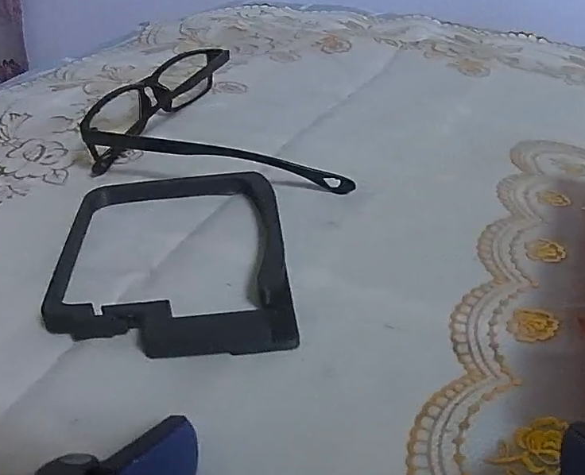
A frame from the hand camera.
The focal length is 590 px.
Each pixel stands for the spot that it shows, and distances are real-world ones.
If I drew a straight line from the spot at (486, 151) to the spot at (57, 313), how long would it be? 9.4 in
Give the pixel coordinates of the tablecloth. (364, 291)
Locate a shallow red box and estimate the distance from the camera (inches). I can't tell, because I don't see any shallow red box.
